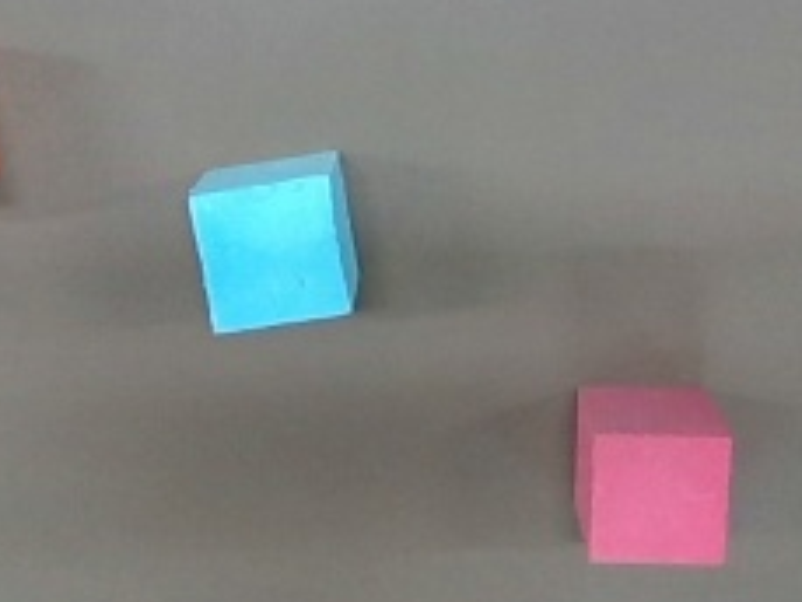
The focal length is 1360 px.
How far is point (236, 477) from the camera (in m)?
0.640
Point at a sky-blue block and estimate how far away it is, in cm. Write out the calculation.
Pixel: (274, 239)
Opposite edges: (200, 255), (352, 231)
Apparent span = √((352 - 200)² + (255 - 231)²) = 154 px
Actual span ≈ 6.3 cm
Depth = focal length × actual span / apparent span = 1360 × 6.3 / 154 = 55.6 cm
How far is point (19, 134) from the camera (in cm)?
61.2
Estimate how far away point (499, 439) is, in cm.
63.3
